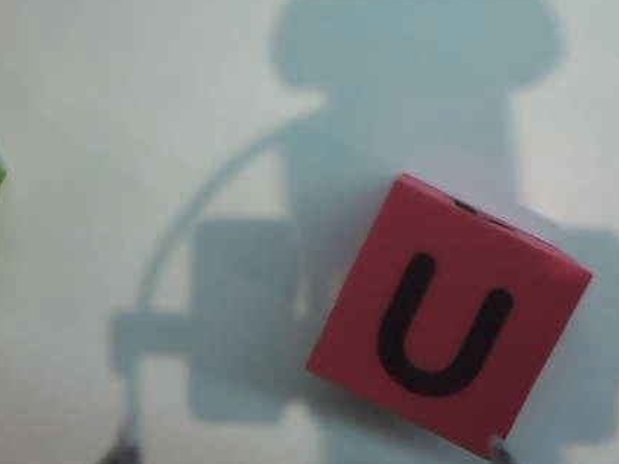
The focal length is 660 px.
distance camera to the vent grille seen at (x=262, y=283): not in view
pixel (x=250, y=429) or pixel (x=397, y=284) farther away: pixel (x=250, y=429)
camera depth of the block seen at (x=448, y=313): 0.16 m
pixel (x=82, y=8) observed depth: 0.22 m
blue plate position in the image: not found
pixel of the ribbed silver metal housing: no ribbed silver metal housing in this image
